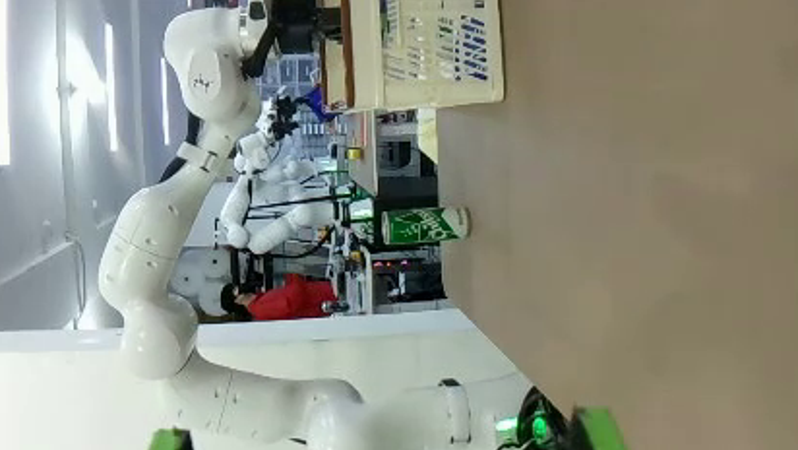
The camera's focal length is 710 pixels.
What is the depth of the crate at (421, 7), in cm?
85.7
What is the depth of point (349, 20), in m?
0.809
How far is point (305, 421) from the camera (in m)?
1.083
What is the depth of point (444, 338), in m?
1.523
